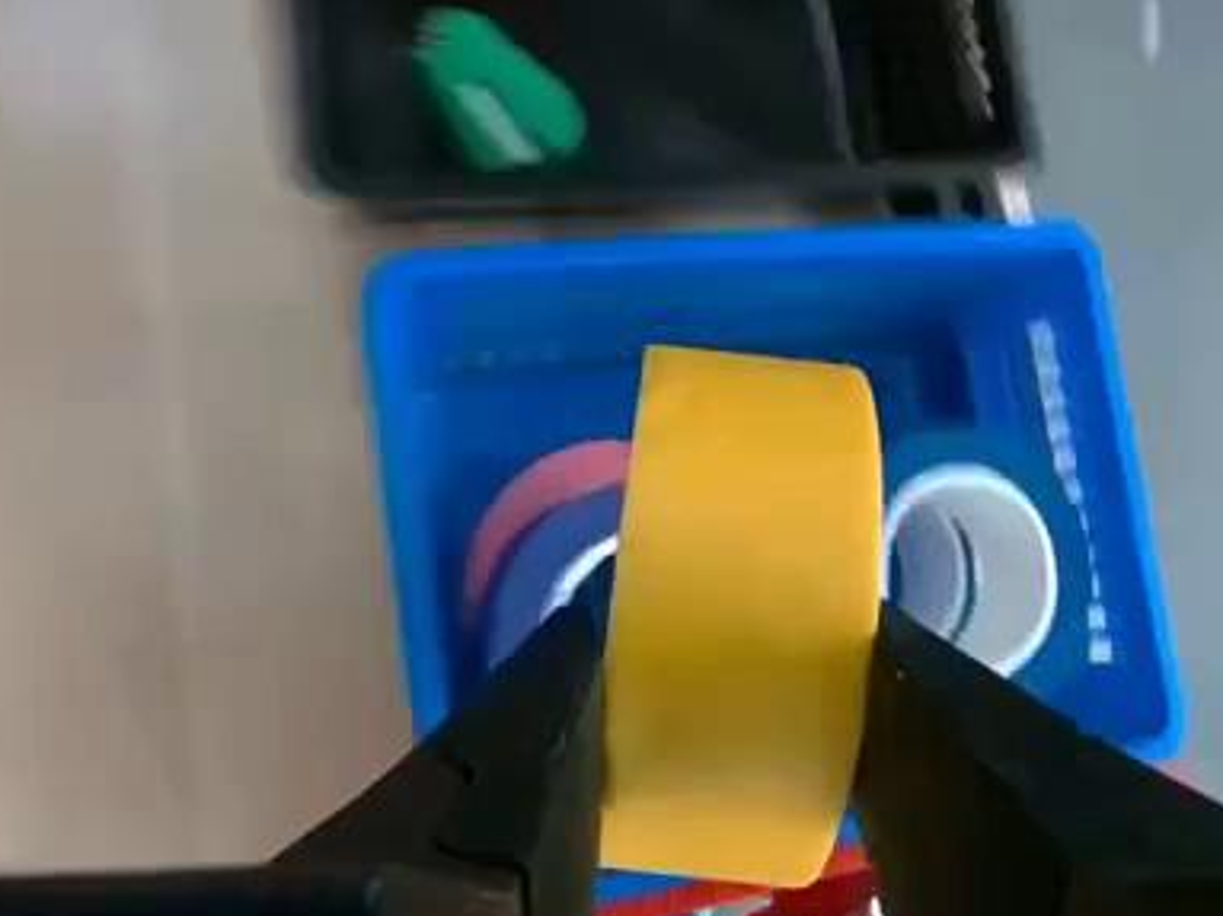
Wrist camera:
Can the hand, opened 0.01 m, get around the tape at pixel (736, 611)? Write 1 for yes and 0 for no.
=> 0
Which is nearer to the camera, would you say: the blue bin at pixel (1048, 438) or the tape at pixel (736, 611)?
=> For the blue bin at pixel (1048, 438) versus the tape at pixel (736, 611), closer to the camera is the tape.
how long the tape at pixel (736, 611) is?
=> Judging from the image, the tape at pixel (736, 611) is about 0.052 m long.
